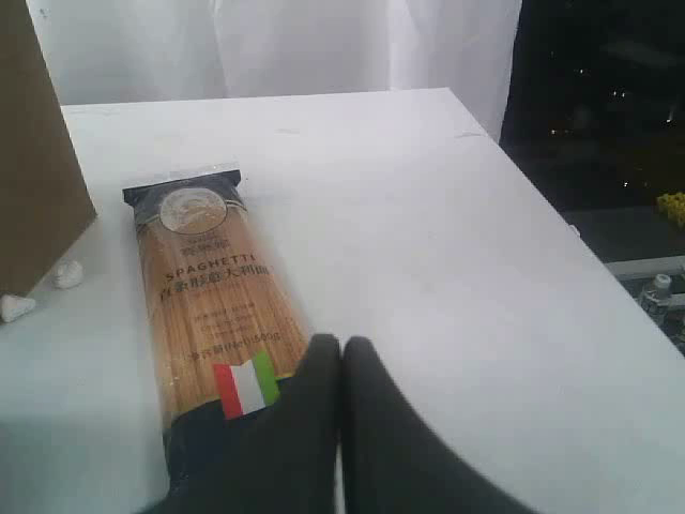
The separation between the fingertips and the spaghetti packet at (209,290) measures 24 centimetres.
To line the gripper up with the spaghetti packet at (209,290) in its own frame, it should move 8 centimetres left and 8 centimetres down.
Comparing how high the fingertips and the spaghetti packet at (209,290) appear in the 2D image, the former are lower.
